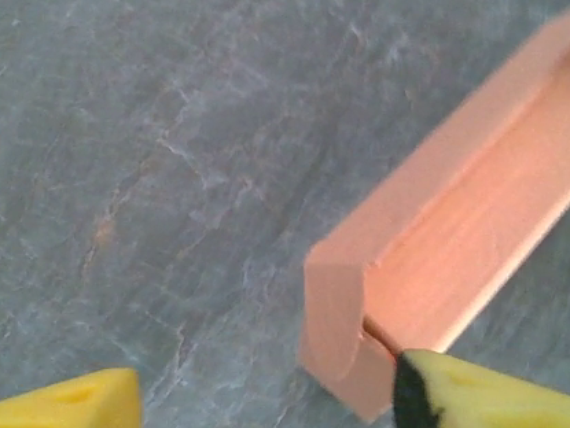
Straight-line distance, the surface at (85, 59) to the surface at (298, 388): 24.3 centimeters.
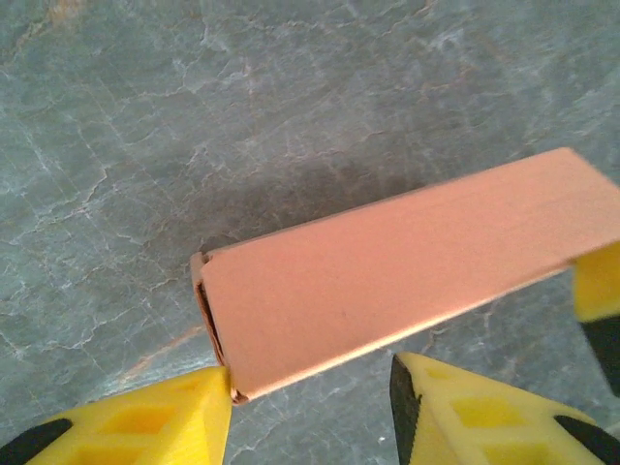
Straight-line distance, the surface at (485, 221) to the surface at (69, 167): 18.7 centimeters.
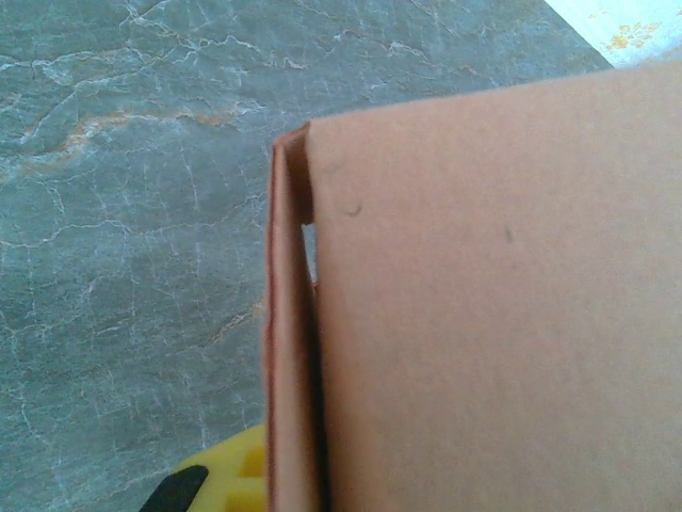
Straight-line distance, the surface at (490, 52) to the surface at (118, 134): 33.0 centimeters.
